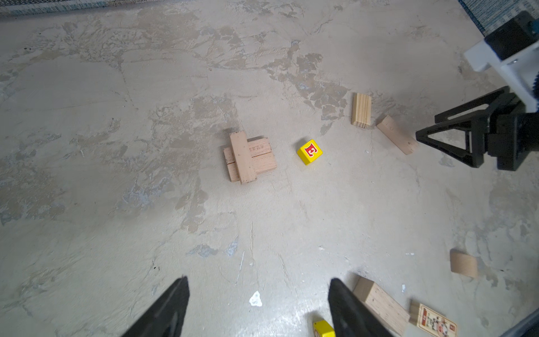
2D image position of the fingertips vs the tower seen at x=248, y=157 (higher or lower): lower
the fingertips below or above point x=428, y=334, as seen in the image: above
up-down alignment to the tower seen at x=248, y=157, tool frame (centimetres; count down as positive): 3.3
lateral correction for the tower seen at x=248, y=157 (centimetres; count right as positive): -1.3
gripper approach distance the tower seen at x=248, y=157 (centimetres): 19.5
